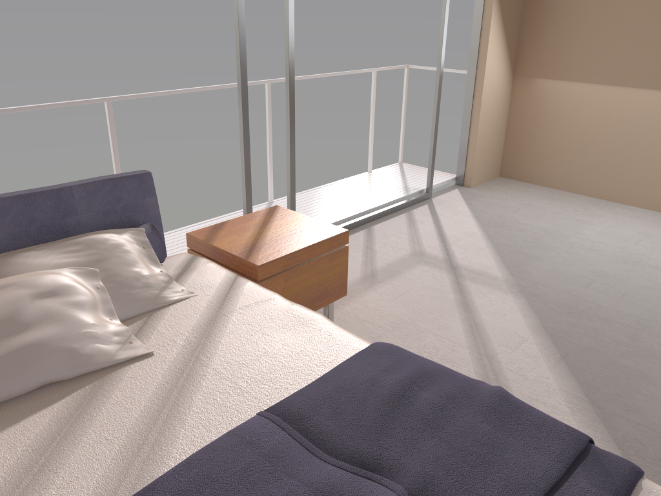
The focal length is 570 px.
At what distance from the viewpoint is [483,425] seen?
157 centimetres

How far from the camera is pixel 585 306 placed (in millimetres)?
3451

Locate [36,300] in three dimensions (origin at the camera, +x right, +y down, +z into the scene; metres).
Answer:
(-0.96, 0.17, 1.86)

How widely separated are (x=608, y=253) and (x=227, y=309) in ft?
10.3

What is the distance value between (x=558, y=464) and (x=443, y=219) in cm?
346

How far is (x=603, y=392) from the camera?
8.82 feet

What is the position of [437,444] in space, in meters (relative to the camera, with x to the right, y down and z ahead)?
(0.28, 0.51, 1.50)

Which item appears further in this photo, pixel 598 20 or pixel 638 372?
pixel 598 20

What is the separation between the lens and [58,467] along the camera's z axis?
4.75 feet

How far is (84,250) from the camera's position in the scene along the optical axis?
86.2 inches

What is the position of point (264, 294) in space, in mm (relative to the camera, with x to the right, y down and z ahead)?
(-268, 187, 2319)

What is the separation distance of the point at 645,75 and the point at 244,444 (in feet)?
15.8

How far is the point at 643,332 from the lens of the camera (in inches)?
126

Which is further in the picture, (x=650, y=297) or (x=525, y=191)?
(x=525, y=191)

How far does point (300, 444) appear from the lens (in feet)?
4.95

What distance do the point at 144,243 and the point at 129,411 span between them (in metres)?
0.93

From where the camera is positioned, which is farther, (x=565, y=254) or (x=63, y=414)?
(x=565, y=254)

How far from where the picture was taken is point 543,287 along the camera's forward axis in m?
3.68

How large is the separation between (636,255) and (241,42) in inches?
123

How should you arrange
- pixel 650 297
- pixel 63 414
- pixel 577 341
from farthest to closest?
pixel 650 297 → pixel 577 341 → pixel 63 414

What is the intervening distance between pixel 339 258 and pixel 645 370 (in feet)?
5.34

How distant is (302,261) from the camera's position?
2.79 metres

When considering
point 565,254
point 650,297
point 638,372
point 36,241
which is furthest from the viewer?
point 565,254
